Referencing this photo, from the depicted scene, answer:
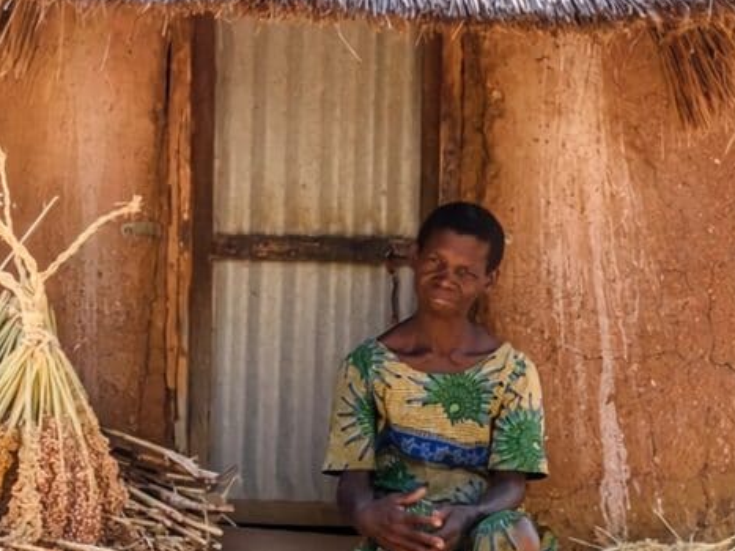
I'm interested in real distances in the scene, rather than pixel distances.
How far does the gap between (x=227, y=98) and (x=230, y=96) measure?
1 centimetres

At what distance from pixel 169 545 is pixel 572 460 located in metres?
1.26

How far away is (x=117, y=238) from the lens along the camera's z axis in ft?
12.3

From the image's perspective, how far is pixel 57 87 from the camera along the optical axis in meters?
3.73

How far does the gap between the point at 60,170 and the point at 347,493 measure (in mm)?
1317

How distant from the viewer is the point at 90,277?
3743 mm

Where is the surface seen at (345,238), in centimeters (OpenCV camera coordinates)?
(-7, -12, 404)

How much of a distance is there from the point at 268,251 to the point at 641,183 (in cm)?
117

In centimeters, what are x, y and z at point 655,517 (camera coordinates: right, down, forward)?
(86, 72, 378)

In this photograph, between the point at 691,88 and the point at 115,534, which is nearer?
the point at 115,534

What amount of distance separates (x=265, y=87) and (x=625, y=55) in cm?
113

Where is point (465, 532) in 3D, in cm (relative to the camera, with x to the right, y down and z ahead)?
(24, 64, 313)

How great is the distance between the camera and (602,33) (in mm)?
3188

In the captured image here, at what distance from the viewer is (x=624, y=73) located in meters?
3.74

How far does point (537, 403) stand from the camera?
3338mm

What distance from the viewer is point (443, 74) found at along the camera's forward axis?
383 cm

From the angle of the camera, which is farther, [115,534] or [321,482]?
[321,482]

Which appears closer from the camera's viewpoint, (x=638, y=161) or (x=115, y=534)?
(x=115, y=534)

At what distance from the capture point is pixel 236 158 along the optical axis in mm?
4059

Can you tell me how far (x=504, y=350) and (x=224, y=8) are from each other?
3.76 feet

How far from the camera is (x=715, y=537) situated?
3.85m
